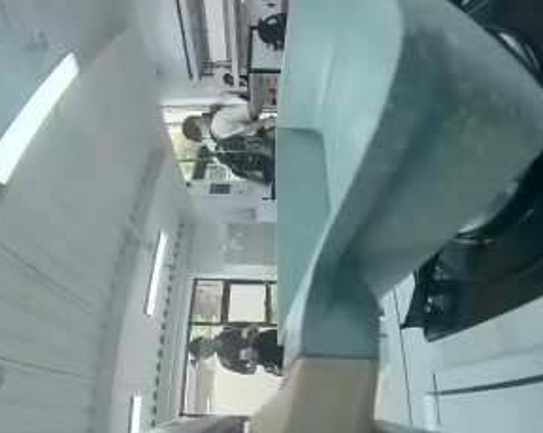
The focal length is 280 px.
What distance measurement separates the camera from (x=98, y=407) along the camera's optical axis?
2.245 meters

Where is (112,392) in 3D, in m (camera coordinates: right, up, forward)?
(-1.688, -1.723, 2.358)

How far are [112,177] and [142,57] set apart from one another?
1721 millimetres

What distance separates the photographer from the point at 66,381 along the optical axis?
1.985 metres

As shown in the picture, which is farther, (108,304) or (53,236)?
(108,304)

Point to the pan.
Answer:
(398, 121)

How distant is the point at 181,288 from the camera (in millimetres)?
4696

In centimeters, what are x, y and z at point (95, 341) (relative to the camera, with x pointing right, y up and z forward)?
(-187.3, -122.3, 252.8)

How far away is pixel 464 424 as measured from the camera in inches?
7.76

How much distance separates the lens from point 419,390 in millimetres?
295

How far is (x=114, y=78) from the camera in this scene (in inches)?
116.45

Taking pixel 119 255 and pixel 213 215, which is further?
pixel 213 215

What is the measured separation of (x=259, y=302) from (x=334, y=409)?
16.577ft

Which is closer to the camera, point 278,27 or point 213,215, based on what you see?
point 278,27

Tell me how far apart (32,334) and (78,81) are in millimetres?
2221

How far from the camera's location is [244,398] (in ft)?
13.602

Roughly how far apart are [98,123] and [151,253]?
1.860m

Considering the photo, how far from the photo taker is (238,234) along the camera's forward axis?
510.5 cm
